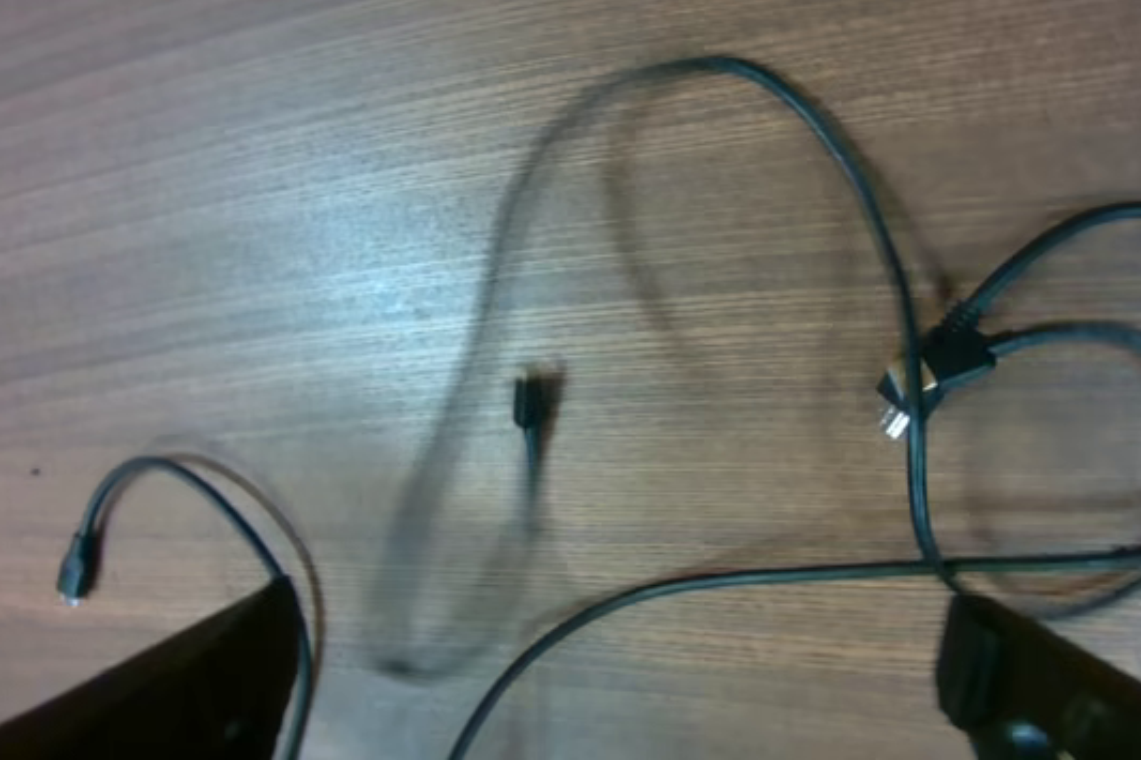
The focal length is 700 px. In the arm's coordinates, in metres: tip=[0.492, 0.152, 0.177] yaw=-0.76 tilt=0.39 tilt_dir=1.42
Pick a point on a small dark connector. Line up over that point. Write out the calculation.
Small dark connector: at (957, 354)
Spot straight below the gripper: (739, 412)
Gap right in the picture: about 0.077 m
Gap up in the picture: about 0.025 m
Picture right, in the arm's axes = (cos(yaw), sin(yaw)) = (cos(-0.76), sin(-0.76)) = (0.725, -0.689)
Picture up, in the arm's axes = (-sin(yaw), cos(yaw)) = (0.689, 0.725)
Move = gap right * picture right + gap up * picture up = 0.077 * (0.725, -0.689) + 0.025 * (0.689, 0.725) = (0.073, -0.035) m
Target = tip + move = (0.492, 0.152) + (0.073, -0.035) = (0.565, 0.117) m
Length of the move = sqrt(0.073^2 + (-0.035)^2) = 0.081 m
Already lined up (within 0.02 m)? 0.081 >= 0.02, so no
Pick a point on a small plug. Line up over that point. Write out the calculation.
Small plug: at (82, 557)
Spot straight below the gripper: (739, 412)
Gap right in the picture: about -0.349 m
Gap up in the picture: about -0.094 m
Picture right, in the arm's axes = (cos(yaw), sin(yaw)) = (cos(-0.76), sin(-0.76)) = (0.725, -0.689)
Picture up, in the arm's axes = (-sin(yaw), cos(yaw)) = (0.689, 0.725)
Move = gap right * picture right + gap up * picture up = -0.349 * (0.725, -0.689) + (-0.094) * (0.689, 0.725) = (-0.318, 0.172) m
Target = tip + move = (0.492, 0.152) + (-0.318, 0.172) = (0.174, 0.324) m
Length of the move = sqrt((-0.318)^2 + 0.172^2) = 0.362 m
Already lined up (within 0.02 m)? 0.362 >= 0.02, so no
